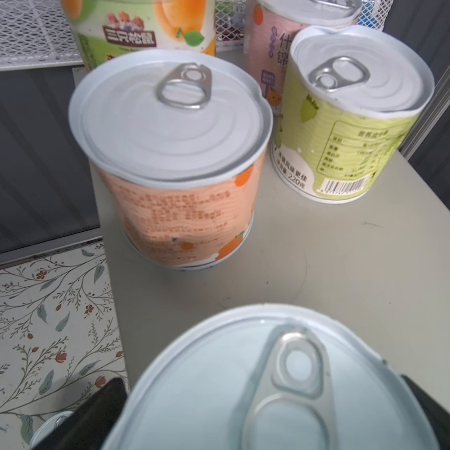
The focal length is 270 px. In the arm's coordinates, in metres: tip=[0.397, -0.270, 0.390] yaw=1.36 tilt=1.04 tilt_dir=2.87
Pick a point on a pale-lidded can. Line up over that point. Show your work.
Pale-lidded can: pixel (248, 416)
Spot straight below the gripper: (255, 393)
Gap right in the picture ≈ -0.006 m
Gap up in the picture ≈ -0.007 m
Picture right, in the arm's axes = (cos(yaw), sin(yaw)) = (cos(1.36), sin(1.36)) = (0.209, 0.978)
Picture up, in the arm's axes = (-sin(yaw), cos(yaw)) = (-0.978, 0.209)
Move = gap right · picture right + gap up · picture up = -0.006 · (0.209, 0.978) + (-0.007) · (-0.978, 0.209) = (0.006, -0.007) m
Goal = tip + move = (0.397, -0.270) + (0.006, -0.007) = (0.403, -0.277) m
Length of the move = √(0.006² + (-0.007)²) = 0.009 m
Lined up before moving (within 0.02 m)? 0.009 < 0.02, so yes
